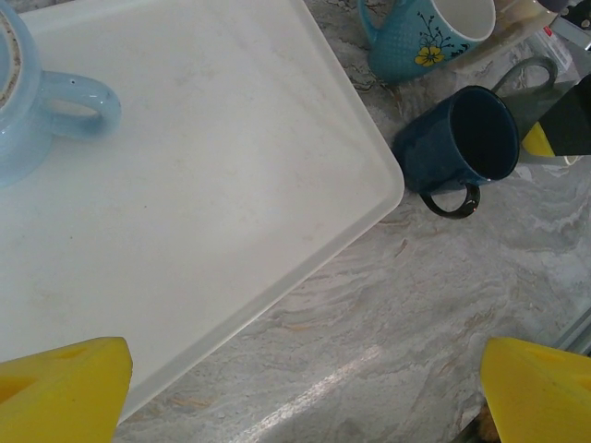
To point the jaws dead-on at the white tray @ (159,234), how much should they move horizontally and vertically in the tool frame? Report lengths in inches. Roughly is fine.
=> Left: 4 in / down: 2 in
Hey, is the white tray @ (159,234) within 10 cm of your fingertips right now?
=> No
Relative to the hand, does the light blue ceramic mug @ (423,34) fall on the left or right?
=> Right
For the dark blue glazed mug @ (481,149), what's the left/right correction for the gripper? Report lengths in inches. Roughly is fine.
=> Right: 7 in
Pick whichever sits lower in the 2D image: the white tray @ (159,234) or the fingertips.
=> The fingertips
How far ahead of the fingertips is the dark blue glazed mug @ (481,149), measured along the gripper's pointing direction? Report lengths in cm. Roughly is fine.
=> Approximately 29 cm
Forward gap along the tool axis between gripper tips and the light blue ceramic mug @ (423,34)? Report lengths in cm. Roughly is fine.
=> Approximately 28 cm
